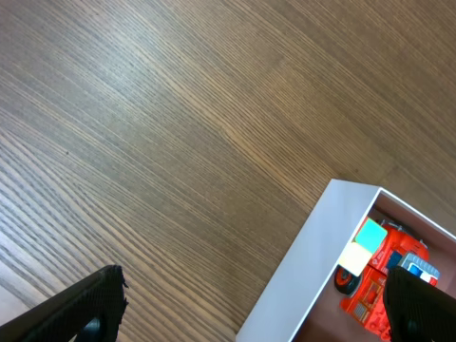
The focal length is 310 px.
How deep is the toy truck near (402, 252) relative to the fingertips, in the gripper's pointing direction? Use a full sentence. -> Along the gripper's pointing direction, the toy truck near (402, 252) lies ahead of the fingertips by 16.1 centimetres.
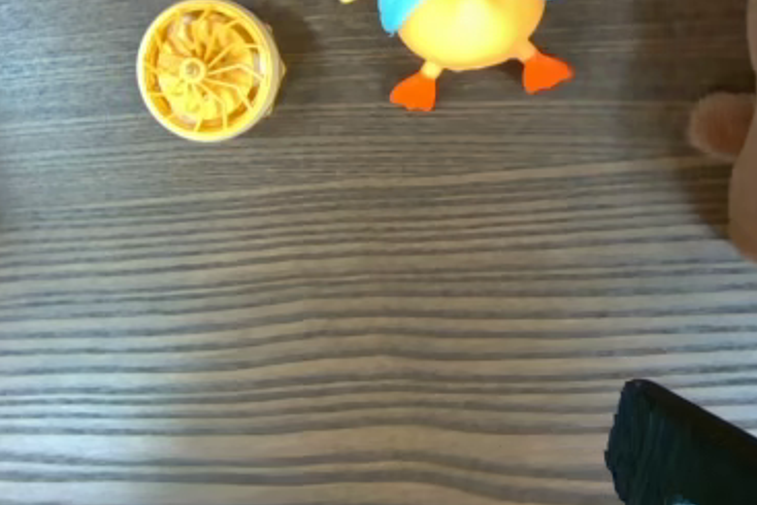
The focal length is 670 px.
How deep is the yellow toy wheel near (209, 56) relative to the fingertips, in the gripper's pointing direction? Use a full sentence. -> Along the gripper's pointing direction, the yellow toy wheel near (209, 56) lies ahead of the fingertips by 15.9 centimetres.
